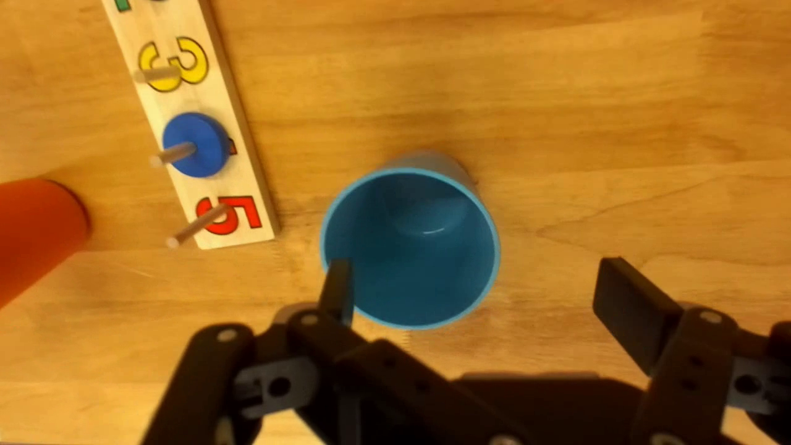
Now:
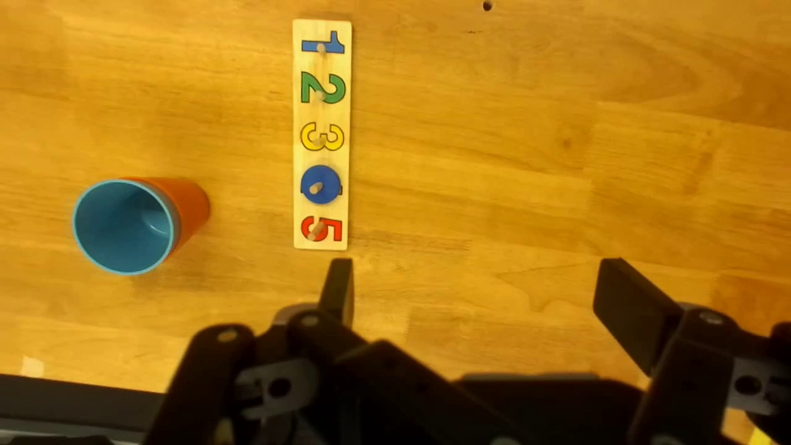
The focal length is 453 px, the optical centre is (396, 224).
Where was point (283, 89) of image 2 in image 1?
[95, 1]
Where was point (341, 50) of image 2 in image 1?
out of view
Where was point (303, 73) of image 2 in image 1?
out of view
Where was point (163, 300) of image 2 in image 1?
[81, 343]
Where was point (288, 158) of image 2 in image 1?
[144, 113]
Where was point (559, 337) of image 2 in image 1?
hidden
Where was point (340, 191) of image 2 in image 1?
[232, 150]
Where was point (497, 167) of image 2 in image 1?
[495, 36]
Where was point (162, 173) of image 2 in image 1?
[2, 178]
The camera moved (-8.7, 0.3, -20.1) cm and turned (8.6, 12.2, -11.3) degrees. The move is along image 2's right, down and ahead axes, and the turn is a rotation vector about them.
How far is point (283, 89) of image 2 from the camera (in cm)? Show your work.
Match in image 1: (95, 1)
Lens distortion: small
Corrected for the turn = (95, 1) rotated by (-8.6, -12.2, 11.3) degrees = (15, -17)
Parallax in x = 15 − 283 = -268 px
Pixels from centre = 15 − 396 = -381 px
Depth = (focal length × move right − pixels from centre × move ahead) / parallax = (453 × (-8.7) − (-381) × (-20.1)) / (-268) = (-3941.1 − 7658.1) / (-268) = -11599.2 / (-268) = 43.3 cm
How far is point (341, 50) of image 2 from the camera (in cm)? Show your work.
Match in image 1: out of view, so can't triangulate
Estimated depth ≈ 42.7 cm
